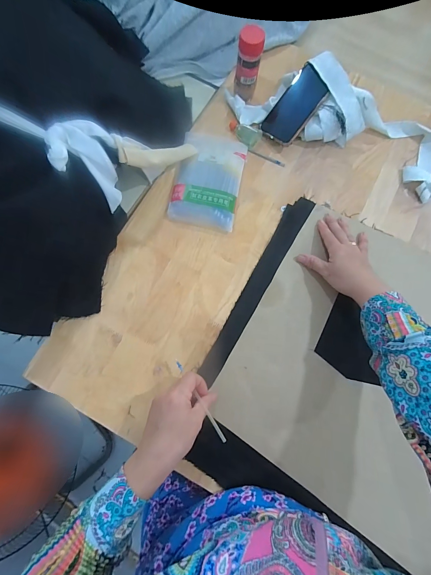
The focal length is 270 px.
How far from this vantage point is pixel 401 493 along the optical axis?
0.372 meters

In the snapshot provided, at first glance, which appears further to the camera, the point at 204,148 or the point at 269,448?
the point at 204,148

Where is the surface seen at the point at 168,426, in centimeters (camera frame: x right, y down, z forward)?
(-5.6, 16.6, 32.4)

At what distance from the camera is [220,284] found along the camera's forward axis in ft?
1.465

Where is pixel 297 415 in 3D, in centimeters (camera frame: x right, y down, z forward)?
(12.0, 18.7, 39.8)

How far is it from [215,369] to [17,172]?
0.373 metres

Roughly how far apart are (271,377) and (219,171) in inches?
13.97

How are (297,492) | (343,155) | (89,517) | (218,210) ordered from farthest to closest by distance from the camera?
(343,155)
(218,210)
(297,492)
(89,517)

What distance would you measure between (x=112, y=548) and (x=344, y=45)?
0.983 metres

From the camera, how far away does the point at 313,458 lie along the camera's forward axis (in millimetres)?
385

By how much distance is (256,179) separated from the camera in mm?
493

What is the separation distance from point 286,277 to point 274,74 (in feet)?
1.399

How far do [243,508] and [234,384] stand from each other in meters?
0.147

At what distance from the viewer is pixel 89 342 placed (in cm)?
41.8

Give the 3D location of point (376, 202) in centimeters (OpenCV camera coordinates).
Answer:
(29.0, -15.4, 49.1)

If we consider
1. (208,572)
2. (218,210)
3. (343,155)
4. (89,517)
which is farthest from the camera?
(343,155)

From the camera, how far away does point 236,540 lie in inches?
9.76

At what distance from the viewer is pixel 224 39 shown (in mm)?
545

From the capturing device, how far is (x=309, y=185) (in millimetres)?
497

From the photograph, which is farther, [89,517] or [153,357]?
[153,357]

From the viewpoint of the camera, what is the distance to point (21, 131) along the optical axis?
33.9 cm

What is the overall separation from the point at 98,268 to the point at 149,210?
13.3 centimetres

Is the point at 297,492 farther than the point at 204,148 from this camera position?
No
